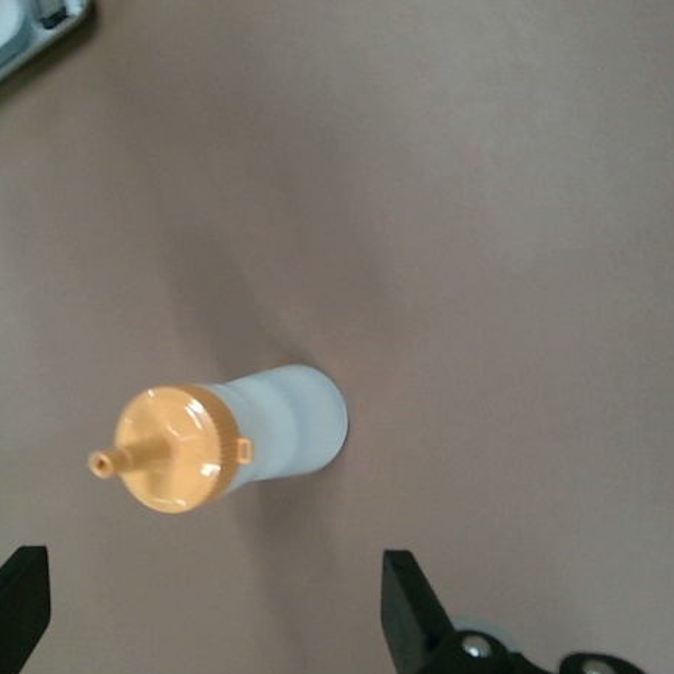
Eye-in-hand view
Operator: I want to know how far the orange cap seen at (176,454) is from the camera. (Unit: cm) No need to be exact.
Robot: About 23 cm from the camera.
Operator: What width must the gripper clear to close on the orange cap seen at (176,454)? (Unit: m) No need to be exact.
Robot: roughly 0.06 m
